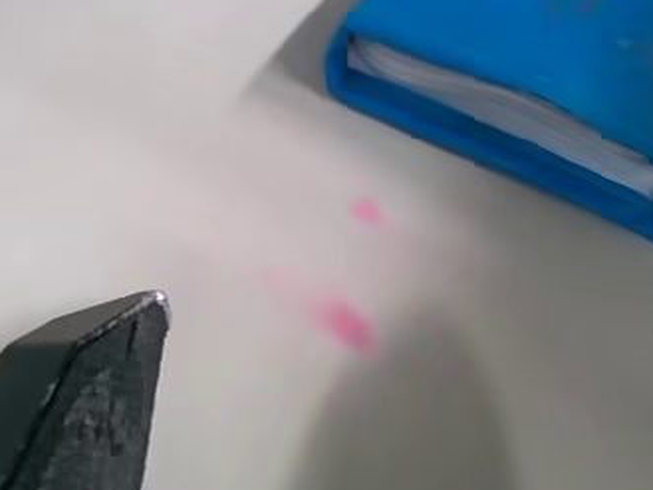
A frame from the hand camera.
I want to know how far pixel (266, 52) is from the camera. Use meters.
0.177
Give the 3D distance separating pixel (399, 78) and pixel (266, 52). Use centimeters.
3.1
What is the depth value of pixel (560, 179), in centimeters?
17.0
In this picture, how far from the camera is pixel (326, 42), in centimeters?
18.5
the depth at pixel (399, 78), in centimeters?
16.9
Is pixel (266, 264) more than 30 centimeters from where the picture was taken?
No.
